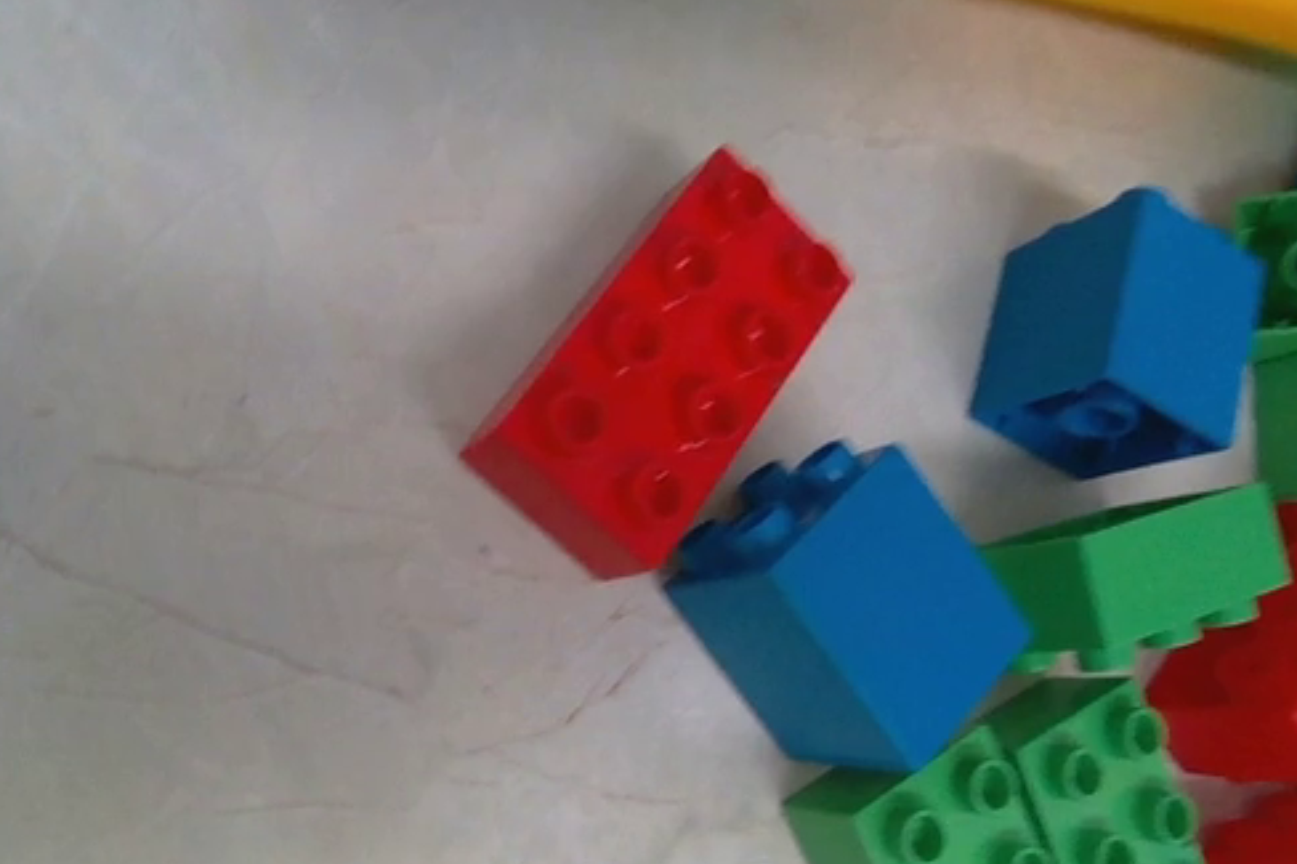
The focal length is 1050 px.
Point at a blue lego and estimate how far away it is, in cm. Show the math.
Location: (846, 602)
Edges: (748, 476), (950, 741)
Apparent size = sqrt((950 - 748)^2 + (741 - 476)^2) = 333 px
Actual size ≈ 5.1 cm
Distance from the camera = focal length * actual size / apparent size = 1050 * 5.1 / 333 = 16.1 cm
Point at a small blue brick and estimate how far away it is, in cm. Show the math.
Location: (1122, 328)
Edges: (1090, 477), (1155, 189)
Apparent size = sqrt((1155 - 1090)^2 + (477 - 189)^2) = 295 px
Actual size ≈ 5.4 cm
Distance from the camera = focal length * actual size / apparent size = 1050 * 5.4 / 295 = 19.2 cm
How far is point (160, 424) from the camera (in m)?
0.149
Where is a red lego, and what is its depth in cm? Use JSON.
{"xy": [625, 421], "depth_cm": 15.3}
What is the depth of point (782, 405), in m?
0.188
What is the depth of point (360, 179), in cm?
16.3
